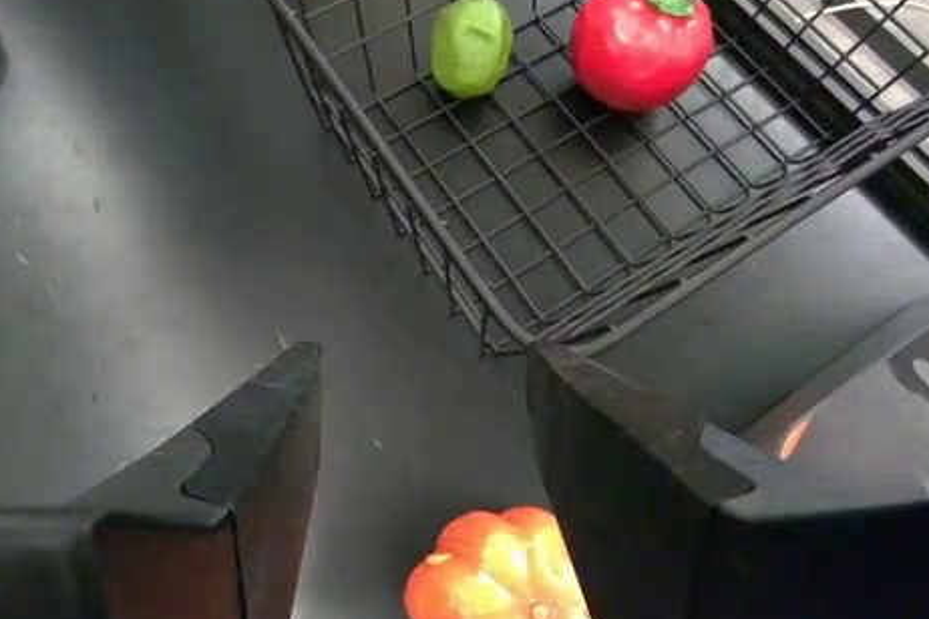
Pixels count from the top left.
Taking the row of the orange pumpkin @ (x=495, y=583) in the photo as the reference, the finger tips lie above it.
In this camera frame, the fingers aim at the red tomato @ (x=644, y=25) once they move up.
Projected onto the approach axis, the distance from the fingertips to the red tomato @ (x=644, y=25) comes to 243 millimeters.
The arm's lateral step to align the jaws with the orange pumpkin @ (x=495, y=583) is 30 millimeters to the right.
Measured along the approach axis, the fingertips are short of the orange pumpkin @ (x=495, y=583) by 81 millimeters.
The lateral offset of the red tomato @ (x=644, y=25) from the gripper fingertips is 117 millimeters to the right.
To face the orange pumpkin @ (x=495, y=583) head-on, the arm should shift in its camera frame down.
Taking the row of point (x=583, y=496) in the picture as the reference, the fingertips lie above it.
